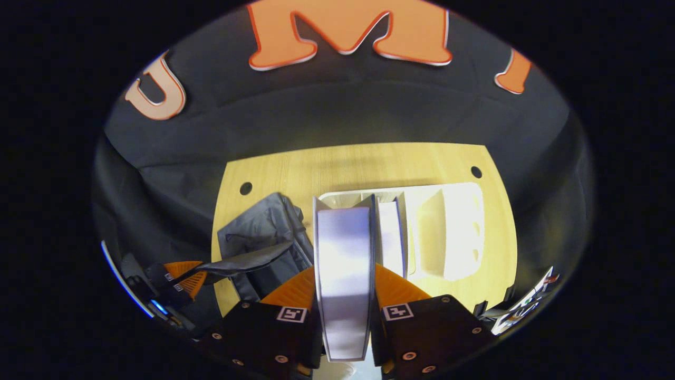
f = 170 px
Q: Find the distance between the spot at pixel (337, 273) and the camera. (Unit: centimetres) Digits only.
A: 10.1
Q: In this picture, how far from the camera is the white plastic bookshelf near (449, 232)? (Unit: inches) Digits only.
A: 10.7
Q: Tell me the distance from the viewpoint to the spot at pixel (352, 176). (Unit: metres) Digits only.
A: 0.530
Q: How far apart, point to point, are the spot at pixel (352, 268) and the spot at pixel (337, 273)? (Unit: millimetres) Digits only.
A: 10
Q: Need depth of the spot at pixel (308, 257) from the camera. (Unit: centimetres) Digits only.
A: 40.2
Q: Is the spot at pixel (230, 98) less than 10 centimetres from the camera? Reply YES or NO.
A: NO
